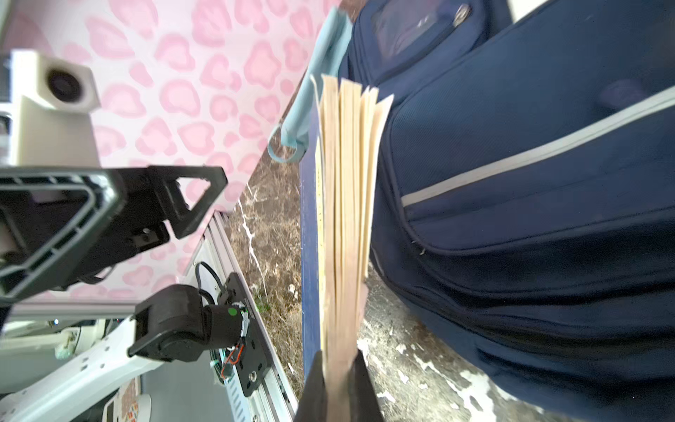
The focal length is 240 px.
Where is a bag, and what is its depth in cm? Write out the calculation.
Pixel: (524, 220)
Opposite edges: (507, 27), (507, 391)
Size in pixels = 391 − 27 = 364 px
Physical size ≈ 24.4 cm
Depth = focal length × physical size / size in pixels = 240 × 24.4 / 364 = 16.1 cm
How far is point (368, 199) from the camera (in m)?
0.082
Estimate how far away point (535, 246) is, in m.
0.150
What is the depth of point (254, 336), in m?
0.377
